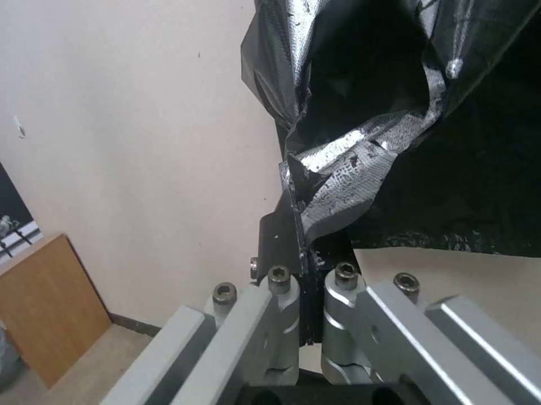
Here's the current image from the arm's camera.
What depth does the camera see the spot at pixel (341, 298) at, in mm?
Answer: Close to 93 millimetres.
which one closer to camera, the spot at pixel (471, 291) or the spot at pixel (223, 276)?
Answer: The spot at pixel (471, 291) is closest.
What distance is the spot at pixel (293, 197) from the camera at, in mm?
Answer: The spot at pixel (293, 197) sits about 122 millimetres away.
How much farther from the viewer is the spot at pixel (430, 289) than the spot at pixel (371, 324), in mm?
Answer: The spot at pixel (430, 289) is 342 millimetres farther back.
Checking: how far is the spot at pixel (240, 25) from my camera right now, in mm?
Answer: 427 millimetres, roughly.
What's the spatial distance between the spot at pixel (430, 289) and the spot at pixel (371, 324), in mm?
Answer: Straight line: 416 millimetres.
